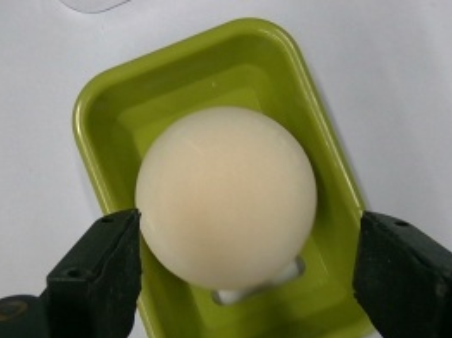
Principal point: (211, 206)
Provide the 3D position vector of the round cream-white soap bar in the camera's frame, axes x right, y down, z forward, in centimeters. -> (0.5, -0.7, 12.8)
